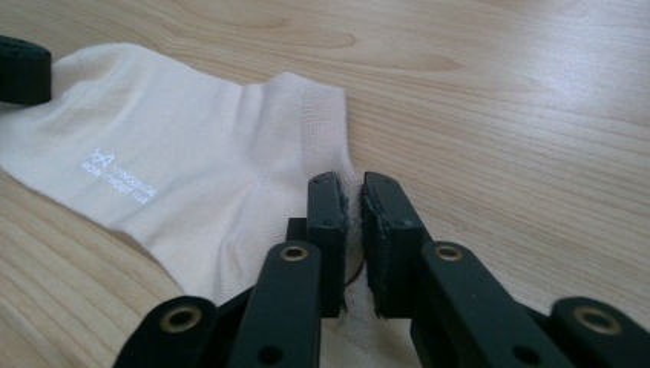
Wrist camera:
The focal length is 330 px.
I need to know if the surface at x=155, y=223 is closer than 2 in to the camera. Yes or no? no
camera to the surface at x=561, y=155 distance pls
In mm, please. roughly 117 mm
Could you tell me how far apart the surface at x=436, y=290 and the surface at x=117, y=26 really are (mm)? roughly 228 mm
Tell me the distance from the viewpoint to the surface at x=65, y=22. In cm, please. roughly 20.7 cm
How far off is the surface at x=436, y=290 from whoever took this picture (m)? roughly 0.062 m
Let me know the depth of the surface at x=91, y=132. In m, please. roughly 0.144 m
